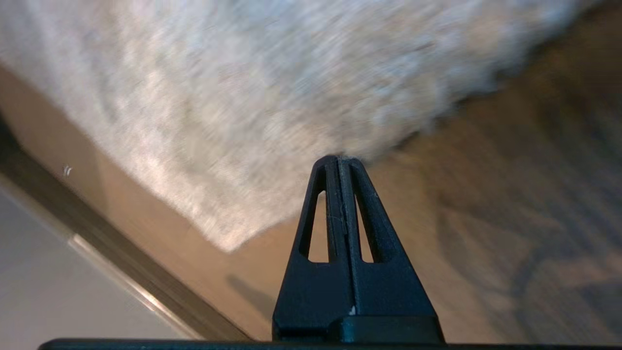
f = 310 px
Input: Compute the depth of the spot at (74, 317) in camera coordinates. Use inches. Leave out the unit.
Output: 21.8
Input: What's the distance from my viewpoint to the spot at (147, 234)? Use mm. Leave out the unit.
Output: 529
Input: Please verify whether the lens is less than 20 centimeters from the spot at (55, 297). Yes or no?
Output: No
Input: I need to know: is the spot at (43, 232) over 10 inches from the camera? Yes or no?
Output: Yes
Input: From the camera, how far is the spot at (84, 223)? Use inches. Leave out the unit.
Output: 23.7
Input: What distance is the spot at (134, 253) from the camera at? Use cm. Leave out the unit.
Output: 62.0
